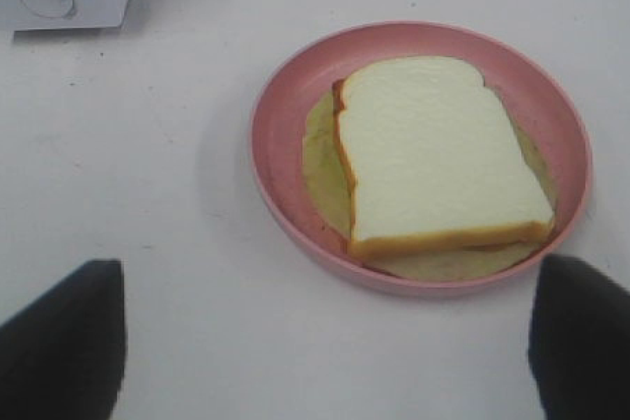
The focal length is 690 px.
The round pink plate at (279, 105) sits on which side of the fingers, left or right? left
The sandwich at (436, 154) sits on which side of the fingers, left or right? right
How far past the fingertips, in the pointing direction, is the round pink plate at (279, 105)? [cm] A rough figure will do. 33 centimeters
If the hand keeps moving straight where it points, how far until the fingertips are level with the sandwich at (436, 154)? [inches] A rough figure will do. 10 inches
